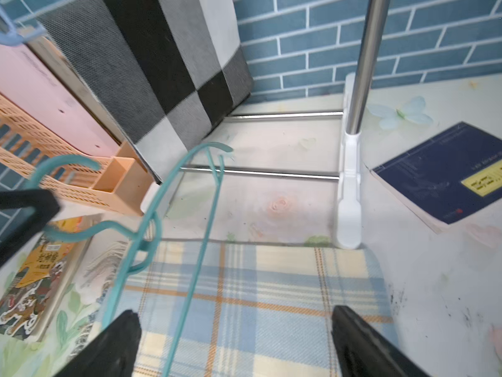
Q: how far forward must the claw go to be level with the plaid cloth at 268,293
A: approx. 15.2 centimeters
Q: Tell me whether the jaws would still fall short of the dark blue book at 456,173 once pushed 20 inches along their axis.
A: no
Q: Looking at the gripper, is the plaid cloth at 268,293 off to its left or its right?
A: right
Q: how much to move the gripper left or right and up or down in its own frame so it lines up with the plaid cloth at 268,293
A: 5.3 centimeters to the right, then 16.6 centimeters down
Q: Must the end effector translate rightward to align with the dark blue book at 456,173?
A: yes
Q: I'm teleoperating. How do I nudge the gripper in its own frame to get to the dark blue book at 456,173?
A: 35.3 centimeters to the right, then 3.1 centimeters down, then 25.2 centimeters forward
